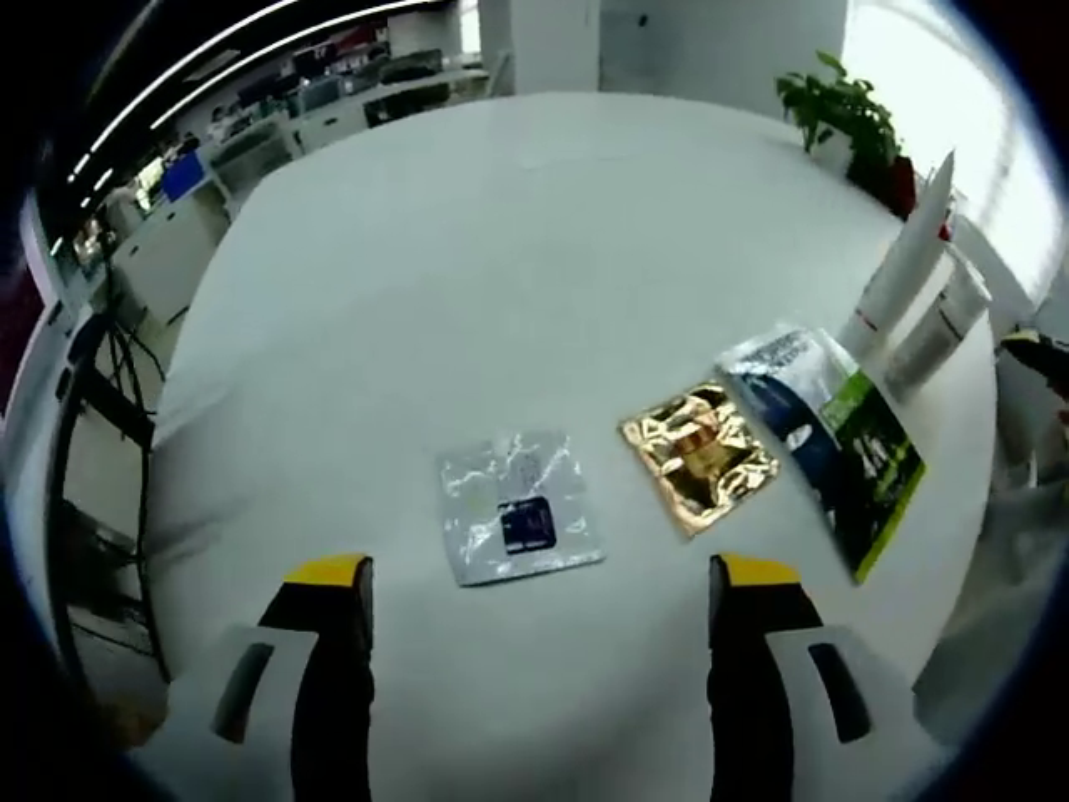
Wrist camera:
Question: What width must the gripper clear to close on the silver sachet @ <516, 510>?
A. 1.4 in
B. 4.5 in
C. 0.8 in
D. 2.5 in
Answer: D

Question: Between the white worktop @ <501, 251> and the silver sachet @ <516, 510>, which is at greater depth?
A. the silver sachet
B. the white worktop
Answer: B

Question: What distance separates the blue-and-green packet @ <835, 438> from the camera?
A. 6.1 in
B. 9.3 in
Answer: A

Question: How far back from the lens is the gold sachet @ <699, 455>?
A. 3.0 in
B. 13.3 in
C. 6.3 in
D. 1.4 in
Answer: C

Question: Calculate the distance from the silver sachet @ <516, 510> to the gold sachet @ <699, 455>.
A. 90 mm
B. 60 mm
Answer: A

